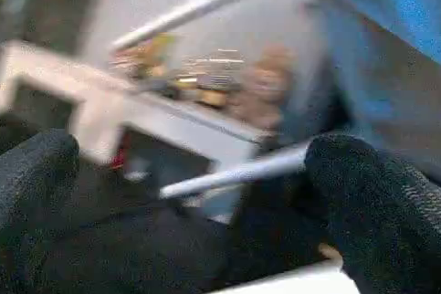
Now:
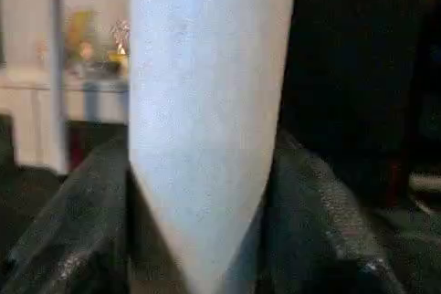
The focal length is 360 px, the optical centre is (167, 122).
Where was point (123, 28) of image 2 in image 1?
[196, 61]
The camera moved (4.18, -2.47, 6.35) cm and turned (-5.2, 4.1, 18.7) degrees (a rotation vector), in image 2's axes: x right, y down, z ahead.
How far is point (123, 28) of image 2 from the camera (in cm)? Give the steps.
In image 1: (196, 61)
Lens distortion: small
Without the rotation = (196, 61) rotated by (5.2, -4.1, -18.7) degrees = (144, 25)
Parallax in x = 144 - 123 = 21 px
Pixels from centre = 144 - 167 = -23 px
Depth = (focal length * move right - pixels from centre * move ahead) / parallax = (360 * 4.18 - (-23) * 6.35) / 21 = (1504.8 - (-146.05)) / 21 = 1650.85 / 21 = 78.6 cm
